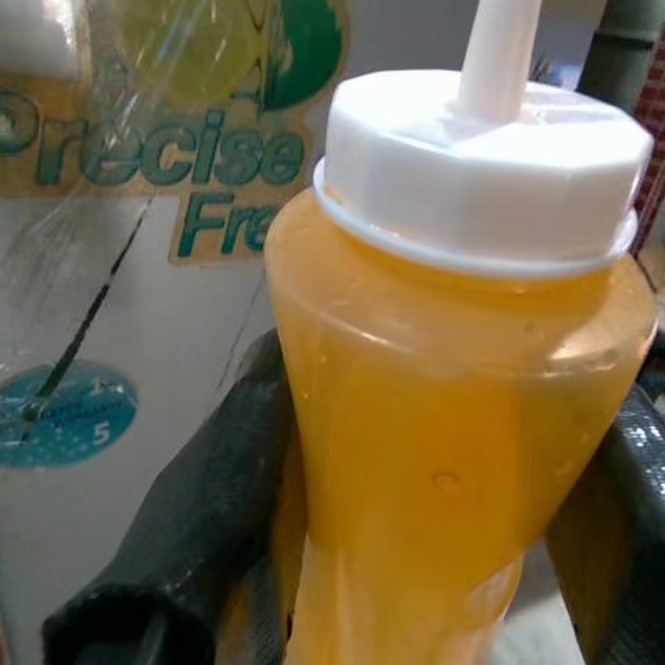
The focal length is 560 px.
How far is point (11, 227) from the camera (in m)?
0.257
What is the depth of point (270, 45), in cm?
28.8
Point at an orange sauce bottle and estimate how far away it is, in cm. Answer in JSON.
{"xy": [453, 416], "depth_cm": 5.6}
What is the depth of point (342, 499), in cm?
6.7
